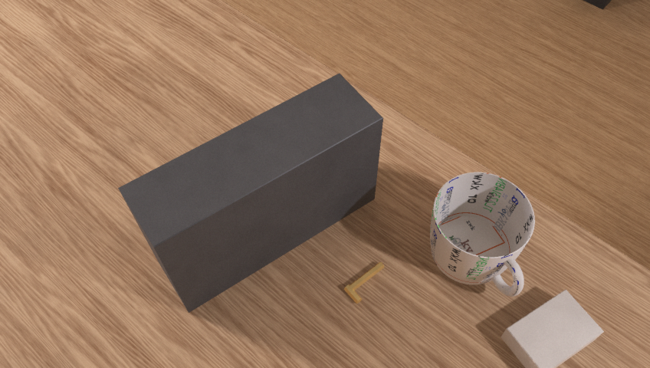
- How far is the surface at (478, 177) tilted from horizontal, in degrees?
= 88
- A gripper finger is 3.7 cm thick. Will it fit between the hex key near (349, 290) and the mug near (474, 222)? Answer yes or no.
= yes
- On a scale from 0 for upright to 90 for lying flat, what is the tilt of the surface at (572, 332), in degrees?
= 90
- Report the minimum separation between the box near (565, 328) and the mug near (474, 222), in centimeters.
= 2.1
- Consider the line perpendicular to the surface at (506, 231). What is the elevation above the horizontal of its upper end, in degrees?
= 10
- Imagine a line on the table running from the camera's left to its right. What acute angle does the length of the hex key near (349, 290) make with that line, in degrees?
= 39
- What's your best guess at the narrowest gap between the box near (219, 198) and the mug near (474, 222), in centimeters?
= 7.2
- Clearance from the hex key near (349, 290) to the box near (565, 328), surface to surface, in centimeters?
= 13.8
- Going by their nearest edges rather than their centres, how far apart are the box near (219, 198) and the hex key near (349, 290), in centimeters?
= 6.9
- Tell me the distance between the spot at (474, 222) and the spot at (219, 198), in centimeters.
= 30.4
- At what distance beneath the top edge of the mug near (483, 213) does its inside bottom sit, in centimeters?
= 7.6
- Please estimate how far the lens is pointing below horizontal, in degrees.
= 56
